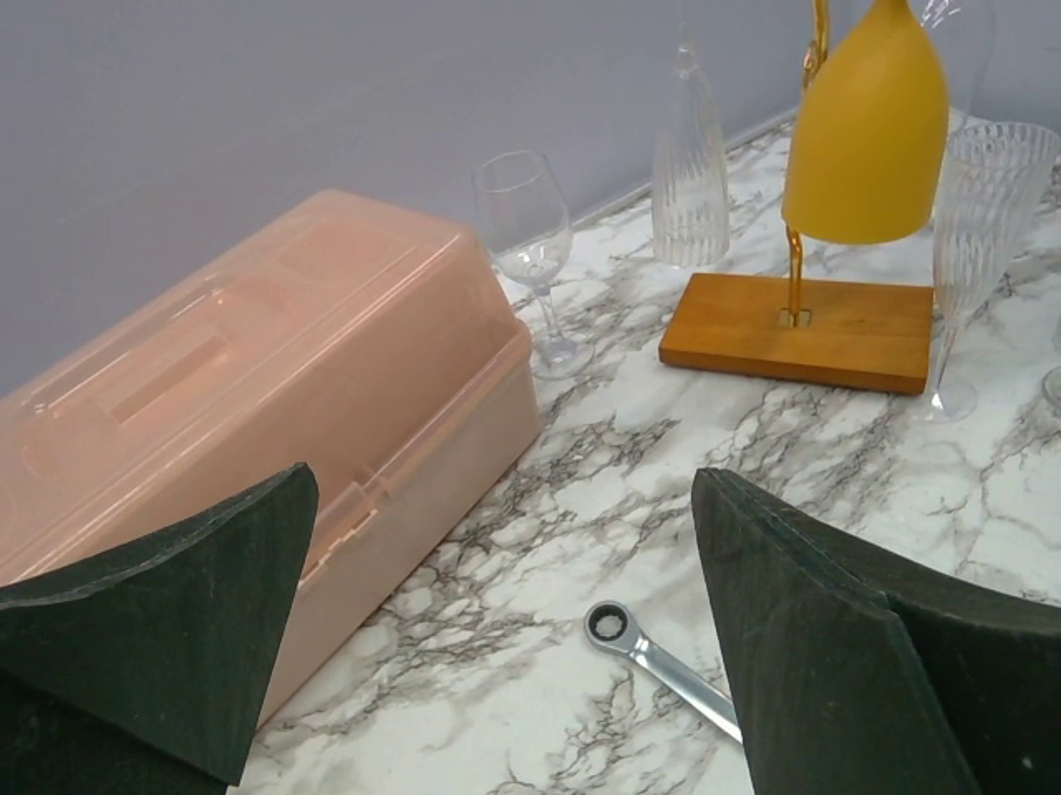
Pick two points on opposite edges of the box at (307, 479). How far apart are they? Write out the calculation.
Real size ≈ 26.6 cm
Opposite edges: (139, 311), (405, 577)
Size in the image = √((405 − 139)² + (577 − 311)²) = 376 px
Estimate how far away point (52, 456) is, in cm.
36.7
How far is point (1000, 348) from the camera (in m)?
0.520
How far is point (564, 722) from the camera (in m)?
0.404
